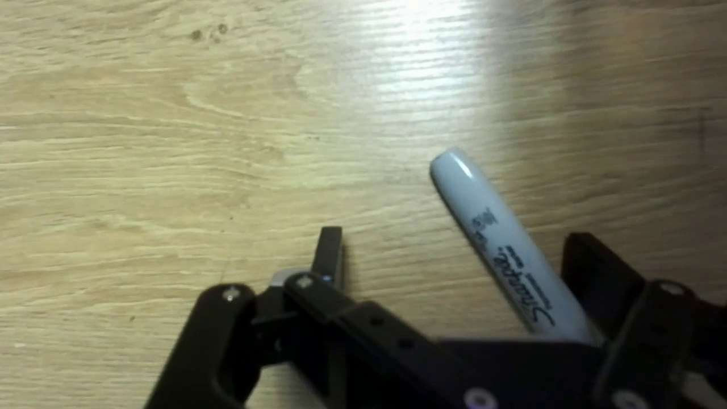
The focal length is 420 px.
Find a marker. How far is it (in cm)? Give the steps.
Location: (511, 249)
Edges: (489, 270), (532, 239)
Size in pixels = sqrt((532 - 489)^2 + (270 - 239)^2) = 53 px
Actual size: about 1.9 cm
Distance from the camera = focal length * actual size / size in pixels = 420 * 1.9 / 53 = 15.1 cm
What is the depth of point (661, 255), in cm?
15.8
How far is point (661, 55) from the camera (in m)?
0.154
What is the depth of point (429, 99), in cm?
16.5
